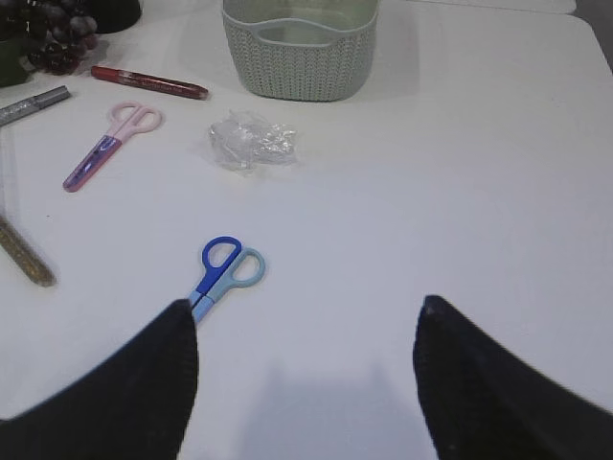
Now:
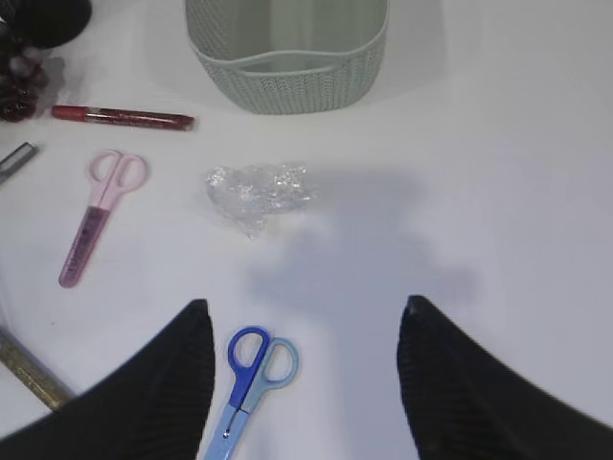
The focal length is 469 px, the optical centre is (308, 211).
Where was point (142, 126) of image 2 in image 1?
[164, 91]
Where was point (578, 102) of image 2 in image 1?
[520, 121]
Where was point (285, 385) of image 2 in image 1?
[250, 285]
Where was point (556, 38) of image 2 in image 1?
[505, 81]
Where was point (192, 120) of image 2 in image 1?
[206, 91]
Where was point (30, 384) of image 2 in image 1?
[15, 253]
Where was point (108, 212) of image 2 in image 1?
[121, 142]
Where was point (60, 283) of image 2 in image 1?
[64, 187]
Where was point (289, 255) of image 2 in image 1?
[271, 193]
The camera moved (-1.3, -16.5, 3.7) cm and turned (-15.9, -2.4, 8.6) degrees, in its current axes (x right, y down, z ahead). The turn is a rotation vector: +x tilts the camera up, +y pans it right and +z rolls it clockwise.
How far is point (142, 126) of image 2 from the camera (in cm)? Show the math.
Match in image 1: (164, 91)
Lens distortion: small
Corrected for the turn = (164, 91) rotated by (15.9, 2.4, -8.6) degrees = (142, -34)
Disparity in y = -34 - 126 = -160 px
Pixels from centre = -34 - 211 = -245 px
Depth = (focal length × move down - pixels from centre × move ahead) / disparity = (469 × (-16.5) - (-245) × 3.7) / (-160) = (-7738.5 - (-906.5)) / (-160) = -6832 / (-160) = 42.7 cm
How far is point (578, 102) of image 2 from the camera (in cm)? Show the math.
Match in image 1: (520, 121)
Lens distortion: small
Corrected for the turn = (520, 121) rotated by (15.9, 2.4, -8.6) degrees = (541, -67)
Disparity in y = -67 - 102 = -169 px
Pixels from centre = -67 - 211 = -278 px
Depth = (focal length × move down - pixels from centre × move ahead) / disparity = (469 × (-16.5) - (-278) × 3.7) / (-169) = (-7738.5 - (-1028.6)) / (-169) = -6709.9 / (-169) = 39.7 cm
